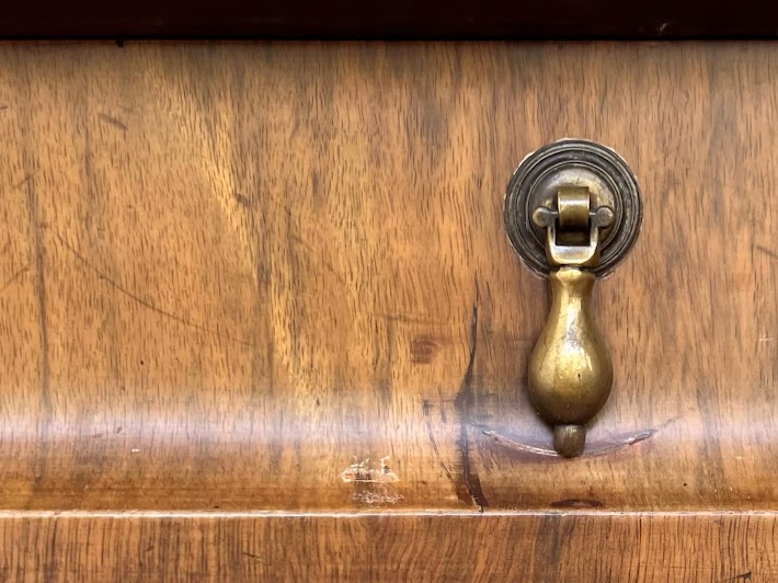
Prompt: Estimate, in the real 3D scene, the distance from the brass hardware near (570, 251) to the circular brass backplate near (573, 173). Report lengths in m.
Response: 0.017 m.

Prompt: need distance the spot at pixel (559, 518) to the spot at pixel (207, 196)
a: 0.173 m
b: 0.100 m
Response: b: 0.100 m

Prompt: What's the z-distance of the circular brass backplate from the camera?
a: 0.338 m
b: 0.179 m
Response: a: 0.338 m

Prompt: Find the depth of the brass hardware.
a: 0.729 m
b: 0.333 m
Response: b: 0.333 m

Prompt: I'd like the distance from the camera to the spot at pixel (635, 403).
a: 0.348 m
b: 0.523 m
c: 0.786 m
d: 1.181 m
Response: a: 0.348 m

Prompt: How far is the spot at pixel (233, 160) from me, looking through this camera?
a: 0.238 m
b: 0.342 m
c: 0.493 m
d: 0.711 m
Response: b: 0.342 m

